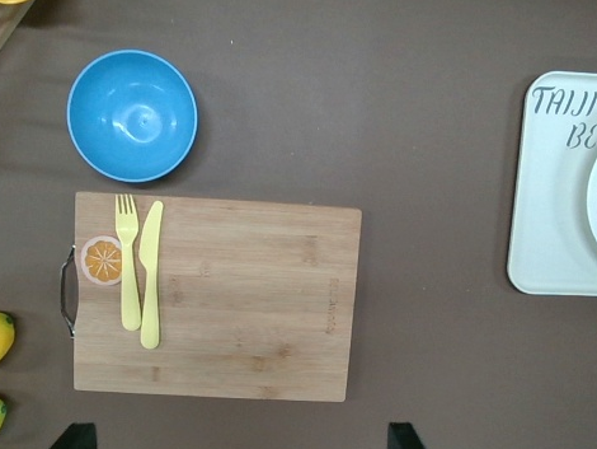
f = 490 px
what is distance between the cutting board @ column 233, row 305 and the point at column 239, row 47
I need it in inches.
11.8 inches.
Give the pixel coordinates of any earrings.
No earrings in this image.
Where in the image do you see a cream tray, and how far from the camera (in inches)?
column 555, row 223, 24.4 inches
